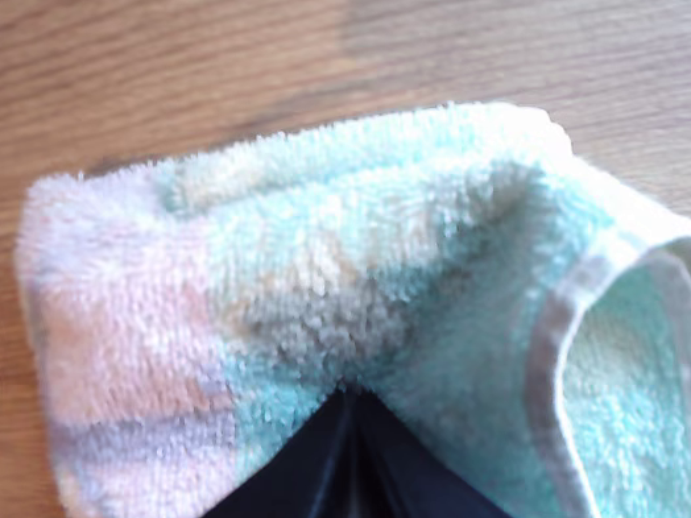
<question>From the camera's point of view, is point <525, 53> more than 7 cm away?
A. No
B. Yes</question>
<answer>B</answer>
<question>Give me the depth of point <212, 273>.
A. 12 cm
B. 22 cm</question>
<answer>A</answer>
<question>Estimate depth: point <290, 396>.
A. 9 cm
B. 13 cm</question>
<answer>B</answer>
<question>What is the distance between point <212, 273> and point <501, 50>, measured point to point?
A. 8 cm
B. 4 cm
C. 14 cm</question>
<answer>A</answer>
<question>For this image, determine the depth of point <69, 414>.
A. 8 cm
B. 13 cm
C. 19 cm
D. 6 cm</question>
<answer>B</answer>
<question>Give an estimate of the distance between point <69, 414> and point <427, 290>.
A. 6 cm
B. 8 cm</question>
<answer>B</answer>
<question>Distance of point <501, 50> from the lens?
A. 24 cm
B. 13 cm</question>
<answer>B</answer>
